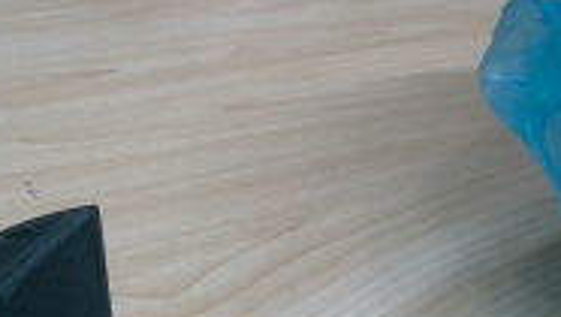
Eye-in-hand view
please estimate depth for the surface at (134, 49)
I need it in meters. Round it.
Depth: 0.37 m.

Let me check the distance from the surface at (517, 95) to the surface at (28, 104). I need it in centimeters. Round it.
I get 22 cm.

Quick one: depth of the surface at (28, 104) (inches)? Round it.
The depth is 12 in.

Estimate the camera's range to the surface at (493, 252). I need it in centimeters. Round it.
Its depth is about 25 cm.

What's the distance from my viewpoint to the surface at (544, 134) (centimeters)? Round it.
It's 19 cm away.

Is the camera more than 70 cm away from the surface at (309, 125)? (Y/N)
N

